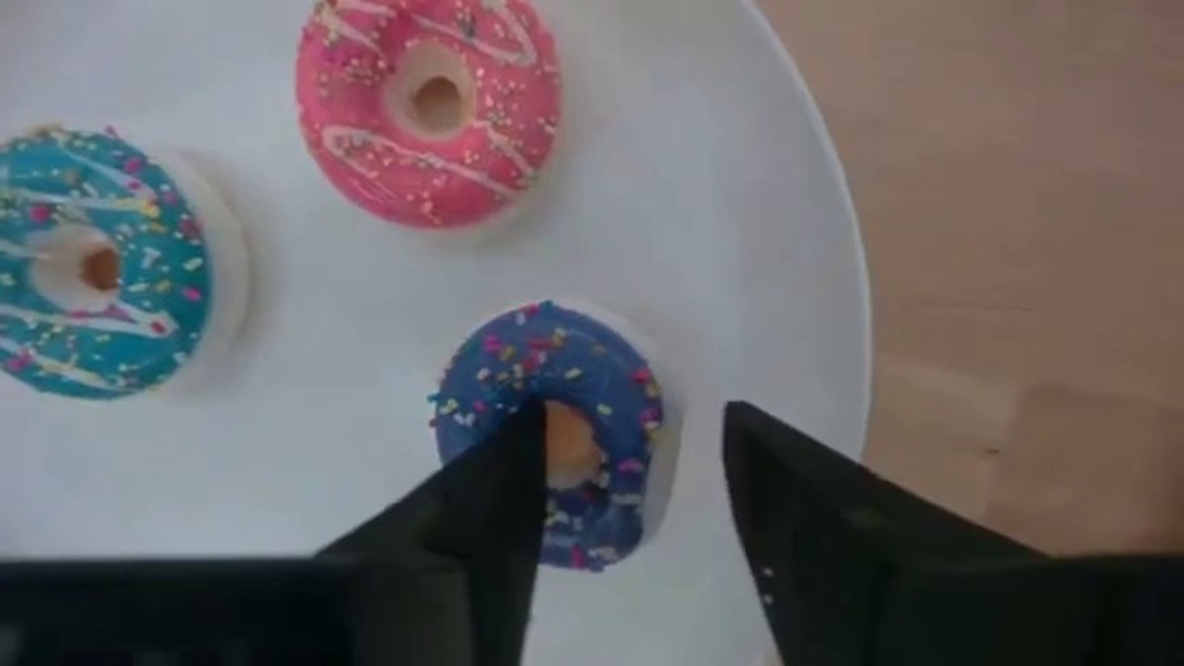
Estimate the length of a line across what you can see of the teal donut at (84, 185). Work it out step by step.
True size ≈ 4.6 cm
Edge pixels: (105, 134), (105, 398)
Size in the image = 398 - 134 = 264 px
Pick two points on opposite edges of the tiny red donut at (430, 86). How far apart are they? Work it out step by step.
True size ≈ 4.3 cm
Edge pixels: (300, 114), (559, 114)
Size in the image = 559 - 300 = 259 px
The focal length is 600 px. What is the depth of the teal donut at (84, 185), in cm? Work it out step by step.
Depth = focal length · true size / size in the image = 600 · 4.6 / 264 = 10.5 cm
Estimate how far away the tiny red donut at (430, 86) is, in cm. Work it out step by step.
Depth = focal length · true size / size in the image = 600 · 4.3 / 259 = 10.0 cm
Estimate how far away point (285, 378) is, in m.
0.113
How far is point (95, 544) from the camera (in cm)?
11.9
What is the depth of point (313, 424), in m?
0.115
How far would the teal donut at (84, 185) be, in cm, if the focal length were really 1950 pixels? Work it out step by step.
Depth = focal length · true size / size in the image = 1950 · 4.6 / 264 = 34.0 cm
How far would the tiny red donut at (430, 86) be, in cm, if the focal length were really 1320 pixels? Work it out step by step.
Depth = focal length · true size / size in the image = 1320 · 4.3 / 259 = 21.9 cm
